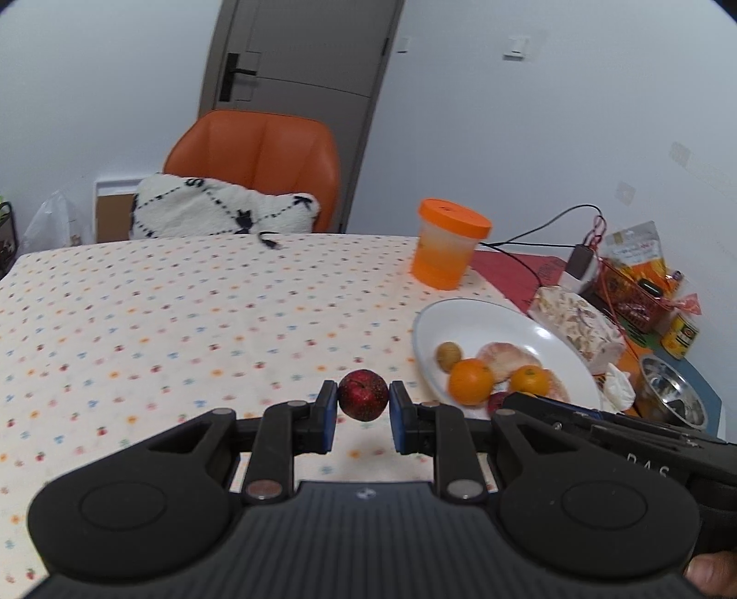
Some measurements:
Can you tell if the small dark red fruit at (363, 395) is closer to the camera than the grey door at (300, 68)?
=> Yes
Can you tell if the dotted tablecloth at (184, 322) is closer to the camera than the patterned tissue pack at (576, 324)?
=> Yes
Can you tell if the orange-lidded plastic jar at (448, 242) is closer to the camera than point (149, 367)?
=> No
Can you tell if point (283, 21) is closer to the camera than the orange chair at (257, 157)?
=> No
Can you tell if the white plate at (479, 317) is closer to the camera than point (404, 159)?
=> Yes
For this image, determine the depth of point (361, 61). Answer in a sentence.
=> In this image, the depth of point (361, 61) is roughly 141.7 cm.
